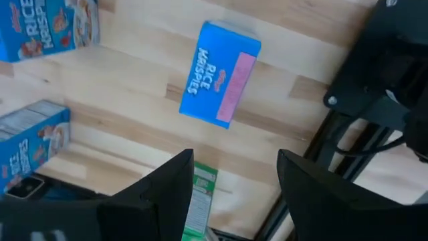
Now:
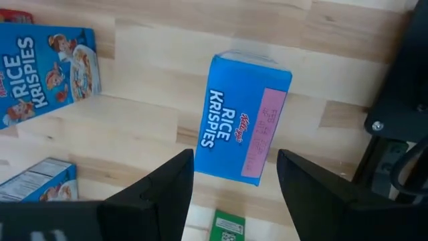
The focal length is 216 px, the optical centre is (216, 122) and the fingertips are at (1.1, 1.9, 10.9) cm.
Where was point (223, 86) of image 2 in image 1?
[209, 46]
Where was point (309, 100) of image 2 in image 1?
[281, 72]
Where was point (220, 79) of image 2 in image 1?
[207, 41]
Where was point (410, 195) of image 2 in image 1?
[352, 157]
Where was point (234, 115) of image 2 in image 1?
[215, 70]
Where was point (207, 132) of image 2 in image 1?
[193, 81]
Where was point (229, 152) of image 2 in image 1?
[208, 99]
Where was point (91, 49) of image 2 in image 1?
[93, 1]
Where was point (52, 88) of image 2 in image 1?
[58, 32]
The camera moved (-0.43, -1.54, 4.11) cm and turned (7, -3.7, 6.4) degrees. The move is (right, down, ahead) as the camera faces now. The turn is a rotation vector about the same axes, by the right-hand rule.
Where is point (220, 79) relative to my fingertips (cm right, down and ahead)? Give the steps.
Same point in image 1: (207, 41)
Lens distortion: small
With the camera's turn undone = (207, 41) rotated by (-7, 3.7, -6.4) degrees = (214, 71)
Disparity in y = 71 − 79 = -8 px, too small to triangulate
Depth ≈ 10.9 cm
Right of the camera = (x − centre x) × depth / focal length = (220 − 216) × 10.9 / 216 = 0.2 cm
Down from the camera = (y − centre y) × depth / focal length = (79 − 122) × 10.9 / 216 = -2.2 cm
From the fingertips = (right, down, depth) − fingertips = (0.2, -2.2, 10.9) − (1.1, 1.9, 10.9) = (-0.9, -4.1, 0.0) cm
Is that point where the fingertips would close? no
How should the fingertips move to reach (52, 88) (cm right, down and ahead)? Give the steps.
Same point in image 1: (58, 32)
Lens distortion: small
With the camera's turn undone = (58, 32) rotated by (-7, 3.7, -6.4) degrees = (77, 80)
Disparity in x = 77 − 52 = 25 px
Pixels from centre = 77 − 216 = -139 px
Depth = (focal length × move right − pixels from centre × move ahead) / disparity = (216 × (-0.43) − (-139) × 4.11) / 25 = (-92.88 − (-571.29)) / 25 = 478.41 / 25 = 19.1 cm
Right of the camera ≈ -14.8 cm
Down from the camera ≈ -3.0 cm
From the fingertips = (right, down, depth) − fingertips = (-14.8, -3.0, 19.1) − (1.1, 1.9, 10.9) = (-15.9, -4.9, 8.2) cm
Is that point where the fingertips would close? no
